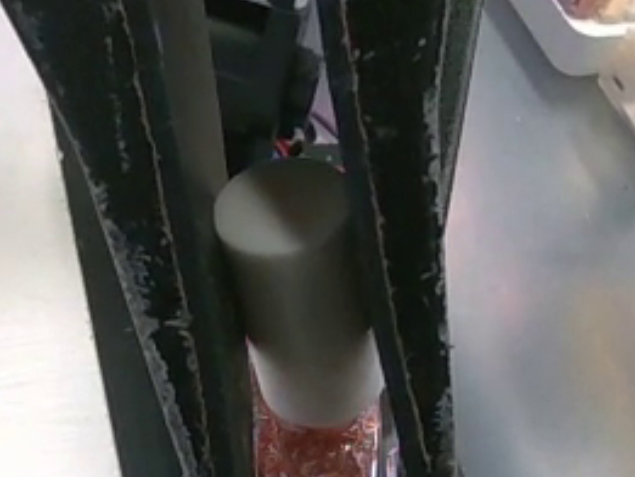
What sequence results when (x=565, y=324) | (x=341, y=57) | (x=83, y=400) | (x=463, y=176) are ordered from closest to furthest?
(x=341, y=57) < (x=83, y=400) < (x=565, y=324) < (x=463, y=176)

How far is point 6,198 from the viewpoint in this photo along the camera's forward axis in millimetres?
547

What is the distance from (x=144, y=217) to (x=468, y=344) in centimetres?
45.9

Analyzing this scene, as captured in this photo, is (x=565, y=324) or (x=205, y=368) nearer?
(x=205, y=368)

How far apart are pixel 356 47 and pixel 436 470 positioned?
4.6cm

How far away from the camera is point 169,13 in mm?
95

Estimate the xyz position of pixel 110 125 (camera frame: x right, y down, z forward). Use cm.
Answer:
(-1.9, -1.0, 9.1)

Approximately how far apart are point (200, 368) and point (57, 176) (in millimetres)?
489

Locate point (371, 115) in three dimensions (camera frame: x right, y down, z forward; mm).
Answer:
(5, -11, 90)

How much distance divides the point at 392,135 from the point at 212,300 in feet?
0.083

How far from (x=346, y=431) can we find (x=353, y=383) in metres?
0.010

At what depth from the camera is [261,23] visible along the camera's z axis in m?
0.457

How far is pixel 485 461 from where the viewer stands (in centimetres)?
48.6

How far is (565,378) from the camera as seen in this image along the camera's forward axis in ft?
1.751

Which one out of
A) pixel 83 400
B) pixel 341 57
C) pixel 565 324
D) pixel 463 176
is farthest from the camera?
pixel 463 176

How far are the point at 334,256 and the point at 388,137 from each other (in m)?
0.015

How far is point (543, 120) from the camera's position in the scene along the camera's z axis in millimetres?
684

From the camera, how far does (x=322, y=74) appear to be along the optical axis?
1.597ft

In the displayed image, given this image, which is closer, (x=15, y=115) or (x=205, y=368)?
(x=205, y=368)

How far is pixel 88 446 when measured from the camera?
455 mm

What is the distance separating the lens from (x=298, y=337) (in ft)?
0.344

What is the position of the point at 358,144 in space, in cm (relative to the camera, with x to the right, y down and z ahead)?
(0.4, -0.9, 9.1)
